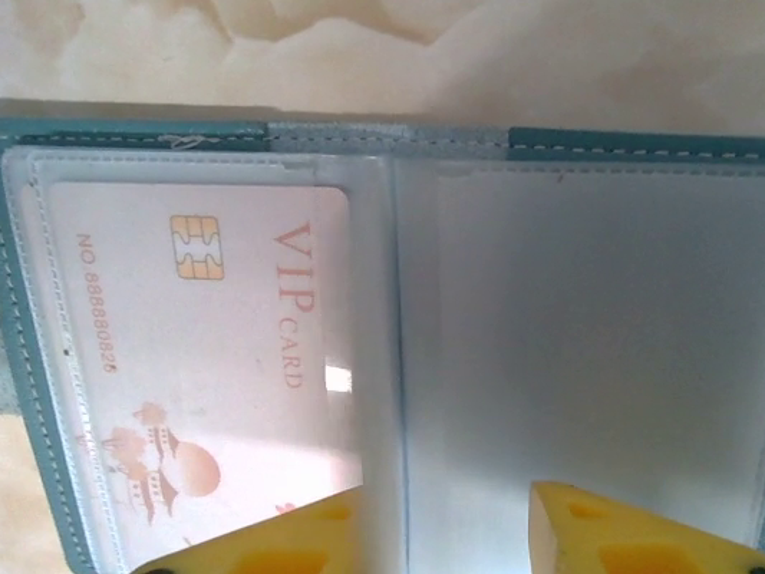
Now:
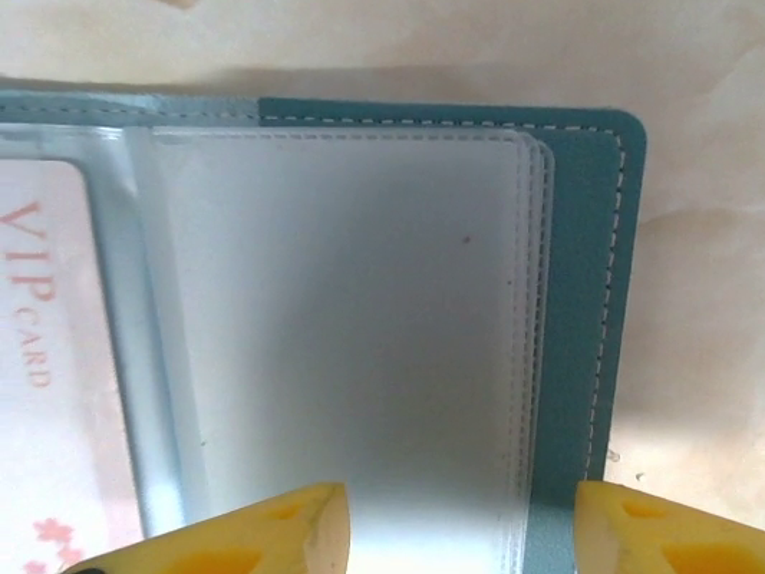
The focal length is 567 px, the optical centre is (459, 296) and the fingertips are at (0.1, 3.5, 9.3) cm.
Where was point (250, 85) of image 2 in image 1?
[484, 112]
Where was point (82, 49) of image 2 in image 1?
[336, 86]
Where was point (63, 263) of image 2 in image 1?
[324, 279]
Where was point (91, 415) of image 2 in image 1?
[332, 414]
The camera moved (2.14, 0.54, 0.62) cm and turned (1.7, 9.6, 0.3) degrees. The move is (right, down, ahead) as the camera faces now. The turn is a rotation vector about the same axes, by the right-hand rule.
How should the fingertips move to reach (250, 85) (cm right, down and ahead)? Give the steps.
Match in image 1: (484, 112)
Lens distortion: small
With the camera's turn undone = (484, 112) rotated by (-1.7, -9.6, -0.3) degrees = (388, 129)
Shift in x = 388 - 250 = 138 px
Pixels from centre = 388 - 459 = -71 px
Depth = (focal length × move right - pixels from centre × move ahead) / shift = (567 × 2.14 - (-71) × 0.62) / 138 = (1213.38 - (-44.02)) / 138 = 1257.4 / 138 = 9.1 cm
Right of the camera = (x - centre x) × depth / focal length = (250 - 459) × 9.1 / 567 = -3.4 cm
Down from the camera = (y - centre y) × depth / focal length = (85 - 296) × 9.1 / 567 = -3.4 cm
From the fingertips = (right, down, depth) - fingertips = (-3.4, -3.4, 9.1) - (0.1, 3.5, 9.3) = (-3.5, -6.9, -0.2) cm
Between the fingers? no
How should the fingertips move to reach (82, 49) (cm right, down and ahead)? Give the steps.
Match in image 1: (336, 86)
Lens distortion: small
With the camera's turn undone = (336, 86) rotated by (-1.7, -9.6, -0.3) degrees = (233, 95)
Shift in x = 233 - 82 = 151 px
Pixels from centre = 233 - 459 = -226 px
Depth = (focal length × move right - pixels from centre × move ahead) / shift = (567 × 2.14 - (-226) × 0.62) / 151 = (1213.38 - (-140.12)) / 151 = 1353.5 / 151 = 9.0 cm
Right of the camera = (x - centre x) × depth / focal length = (82 - 459) × 9.0 / 567 = -6.0 cm
Down from the camera = (y - centre y) × depth / focal length = (49 - 296) × 9.0 / 567 = -3.9 cm
From the fingertips = (right, down, depth) - fingertips = (-6.0, -3.9, 9.0) - (0.1, 3.5, 9.3) = (-6.1, -7.4, -0.3) cm
Between the fingers? no
